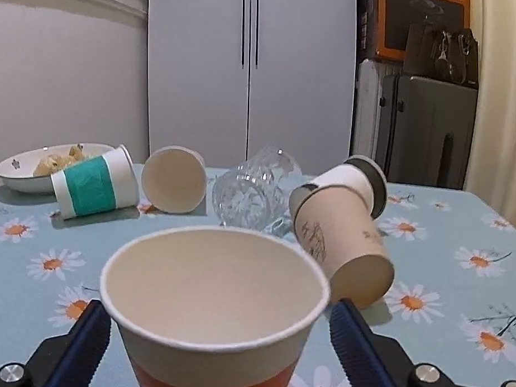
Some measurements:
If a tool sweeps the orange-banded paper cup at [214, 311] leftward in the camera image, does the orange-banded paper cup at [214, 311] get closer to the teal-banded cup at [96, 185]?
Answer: Yes.
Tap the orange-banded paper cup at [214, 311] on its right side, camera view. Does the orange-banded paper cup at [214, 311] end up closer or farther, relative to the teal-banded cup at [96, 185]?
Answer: Closer.
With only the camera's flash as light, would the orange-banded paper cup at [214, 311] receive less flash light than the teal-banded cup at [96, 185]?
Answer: No.
